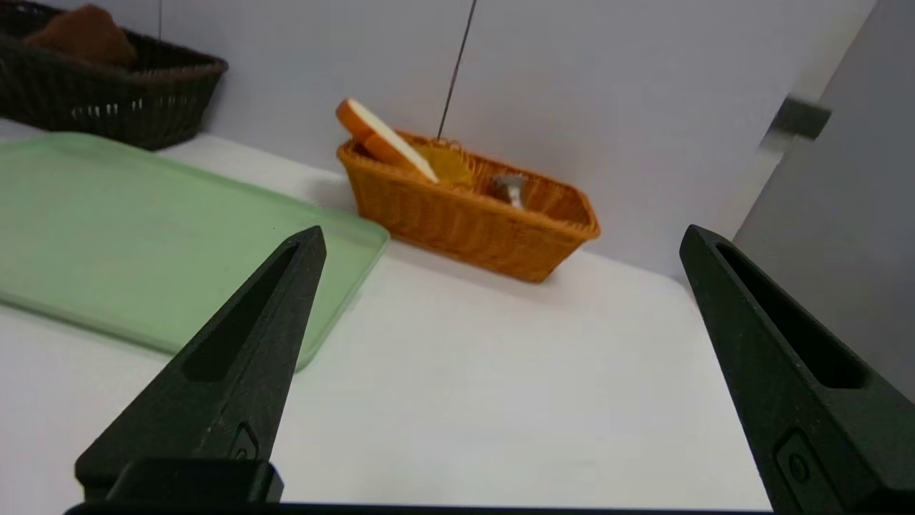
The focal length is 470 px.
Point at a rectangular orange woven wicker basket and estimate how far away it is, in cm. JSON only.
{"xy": [465, 215], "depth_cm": 48.3}
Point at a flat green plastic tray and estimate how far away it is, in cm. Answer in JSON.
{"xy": [129, 229], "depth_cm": 39.6}
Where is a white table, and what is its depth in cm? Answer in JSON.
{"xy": [500, 400], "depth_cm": 34.2}
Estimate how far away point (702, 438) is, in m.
0.369
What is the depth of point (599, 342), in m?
0.459
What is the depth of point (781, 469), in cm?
7.8
